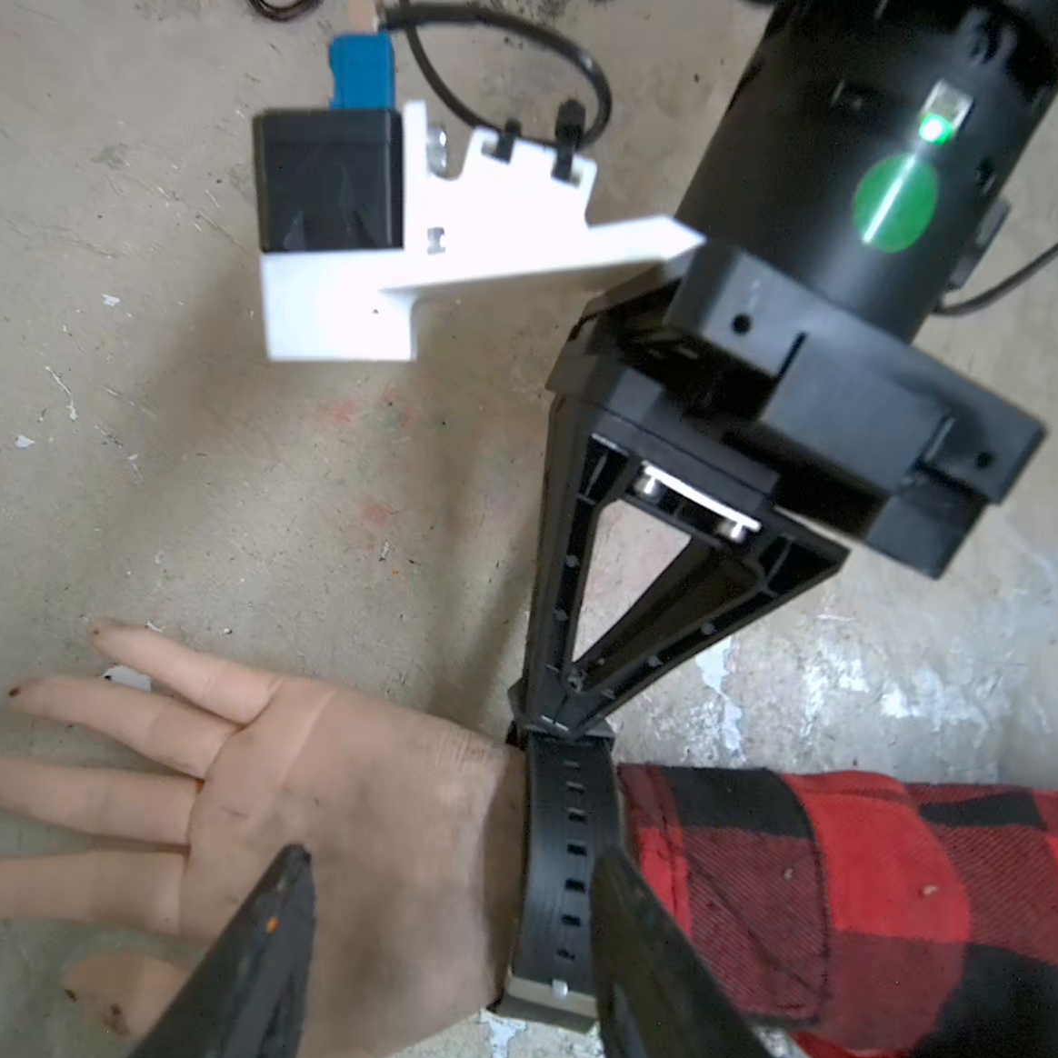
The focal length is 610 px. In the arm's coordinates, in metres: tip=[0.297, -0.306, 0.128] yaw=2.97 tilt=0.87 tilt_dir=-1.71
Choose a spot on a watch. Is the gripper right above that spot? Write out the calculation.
Watch: at (571, 848)
Spot straight below the gripper: (469, 855)
Offset right in the image ≈ 0.024 m
Offset up in the image ≈ 0.001 m
Image right, in the arm's axes = (cos(yaw), sin(yaw)) = (cos(2.97), sin(2.97)) = (-0.985, 0.171)
Image up, in the arm's axes = (-sin(yaw), cos(yaw)) = (-0.171, -0.985)
Move = offset right × image right + offset up × image up = 0.024 × (-0.985, 0.171) + 0.001 × (-0.171, -0.985) = (-0.024, 0.003) m
Goal = tip + move = (0.297, -0.306) + (-0.024, 0.003) = (0.273, -0.303) m
Distance to move = √((-0.024)² + 0.003²) = 0.024 m
Lined up (within 0.02 m)? 0.024 ≥ 0.02, so no
